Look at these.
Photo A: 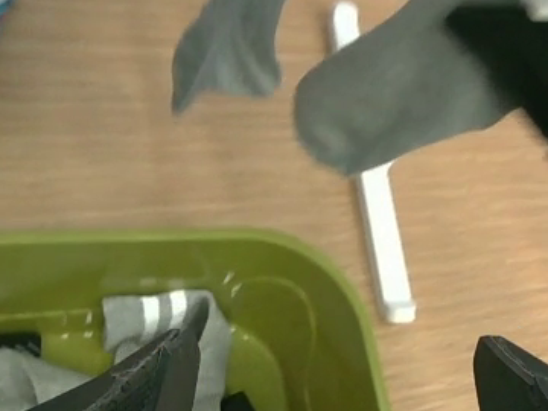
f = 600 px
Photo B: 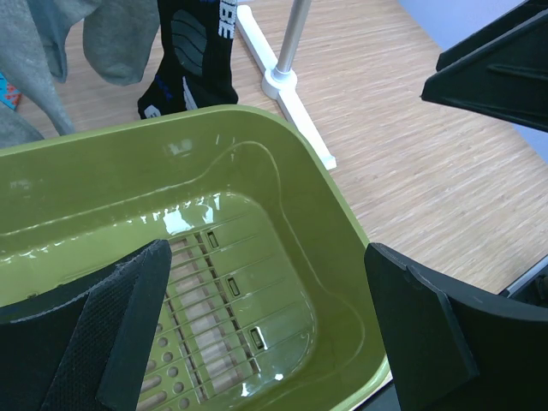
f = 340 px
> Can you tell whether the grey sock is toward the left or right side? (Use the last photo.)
Left.
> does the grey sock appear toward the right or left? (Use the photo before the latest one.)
Right.
